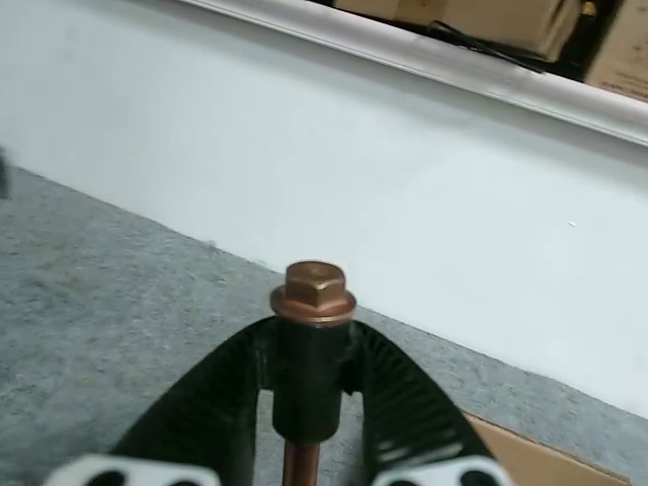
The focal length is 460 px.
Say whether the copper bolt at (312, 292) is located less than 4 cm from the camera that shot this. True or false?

False.

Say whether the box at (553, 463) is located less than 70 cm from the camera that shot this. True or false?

True.

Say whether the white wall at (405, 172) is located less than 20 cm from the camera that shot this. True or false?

False.

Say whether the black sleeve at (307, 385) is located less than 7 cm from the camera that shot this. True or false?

False.

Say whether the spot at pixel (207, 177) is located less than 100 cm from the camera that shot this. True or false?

True.

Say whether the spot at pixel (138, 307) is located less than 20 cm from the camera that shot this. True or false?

False.

